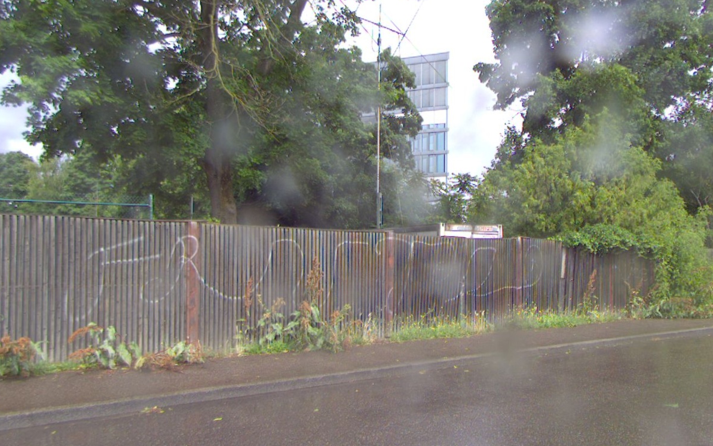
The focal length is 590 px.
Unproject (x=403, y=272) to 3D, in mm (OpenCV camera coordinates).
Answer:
(962, 973, 11865)

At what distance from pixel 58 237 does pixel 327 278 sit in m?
4.49

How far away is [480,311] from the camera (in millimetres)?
13132

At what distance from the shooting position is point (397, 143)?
3118 centimetres

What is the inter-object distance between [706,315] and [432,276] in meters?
9.21

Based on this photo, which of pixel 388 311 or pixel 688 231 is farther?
pixel 688 231

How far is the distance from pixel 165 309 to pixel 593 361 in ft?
37.6

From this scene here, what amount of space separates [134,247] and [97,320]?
1158 mm

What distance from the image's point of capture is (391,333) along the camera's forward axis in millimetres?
11191

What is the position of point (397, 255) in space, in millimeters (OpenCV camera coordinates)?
(834, 639, 11846)

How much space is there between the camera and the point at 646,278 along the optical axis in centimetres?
1758

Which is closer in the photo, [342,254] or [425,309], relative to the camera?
[342,254]

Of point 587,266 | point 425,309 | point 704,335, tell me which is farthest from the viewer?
point 704,335

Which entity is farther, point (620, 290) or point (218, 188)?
point (218, 188)

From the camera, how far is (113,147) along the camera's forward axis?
1585cm

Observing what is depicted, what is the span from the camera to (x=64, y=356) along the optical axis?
809cm

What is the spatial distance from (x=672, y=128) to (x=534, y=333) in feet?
51.3

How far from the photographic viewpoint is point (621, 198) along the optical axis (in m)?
19.7

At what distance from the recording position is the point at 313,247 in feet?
35.2

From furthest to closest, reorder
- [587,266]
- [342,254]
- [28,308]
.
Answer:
[587,266]
[342,254]
[28,308]

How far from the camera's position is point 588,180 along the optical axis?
21.2m

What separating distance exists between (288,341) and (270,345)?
46 cm

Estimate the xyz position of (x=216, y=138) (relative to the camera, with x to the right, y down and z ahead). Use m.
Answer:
(-4.48, -2.60, 19.09)
